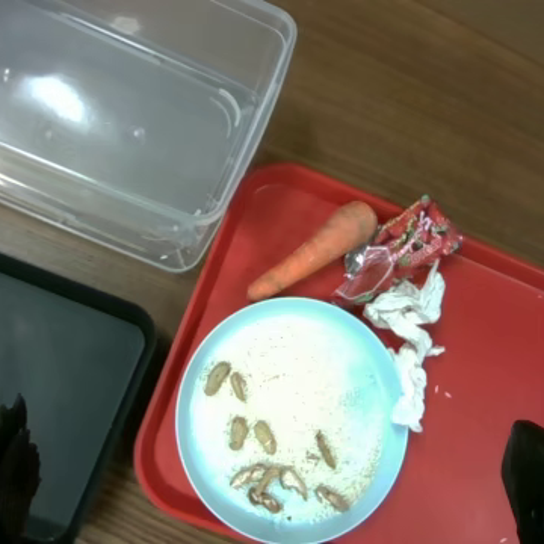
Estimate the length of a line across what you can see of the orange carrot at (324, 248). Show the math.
Real size ≈ 11.4 cm
Edge pixels: (268, 297), (370, 209)
Size in pixels = √((370 - 268)² + (297 - 209)²) = 135 px
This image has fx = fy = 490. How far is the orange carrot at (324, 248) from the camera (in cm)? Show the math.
Depth = focal length · real size / size in pixels = 490 · 11.4 / 135 = 41.4 cm
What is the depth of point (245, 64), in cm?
42.6
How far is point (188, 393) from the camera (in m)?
0.374
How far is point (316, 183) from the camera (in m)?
0.441
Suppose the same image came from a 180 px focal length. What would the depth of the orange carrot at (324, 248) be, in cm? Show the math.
Depth = focal length · real size / size in pixels = 180 · 11.4 / 135 = 15.2 cm
